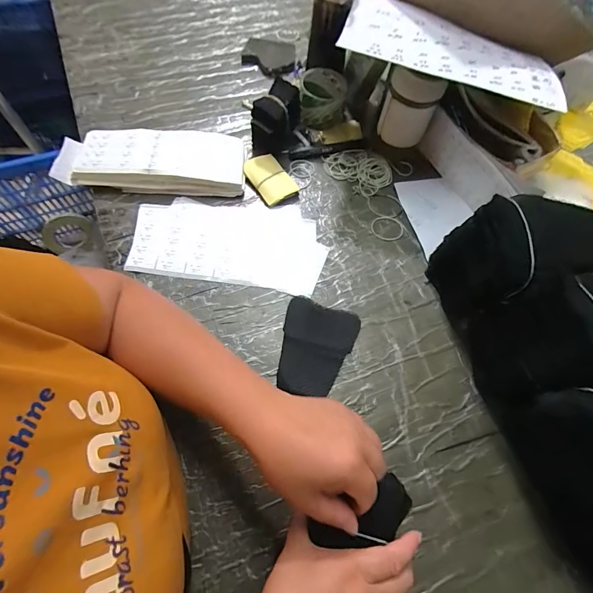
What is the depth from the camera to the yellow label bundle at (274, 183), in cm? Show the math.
Opposite edges: (253, 157), (286, 199)
Actual span across the view ≈ 9.2 cm
Apparent span = √((286 - 253)² + (199 - 157)²) = 53 px
Focal length ≈ 350 px
Distance = focal length × actual span / apparent span = 350 × 9.2 / 53 = 60.8 cm
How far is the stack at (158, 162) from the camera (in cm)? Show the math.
Opposite edges: (53, 161), (243, 167)
Actual span across the view ≈ 31.5 cm
Apparent span = √((243 - 53)² + (167 - 161)²) = 190 px
Distance = focal length × actual span / apparent span = 350 × 31.5 / 190 = 58.0 cm
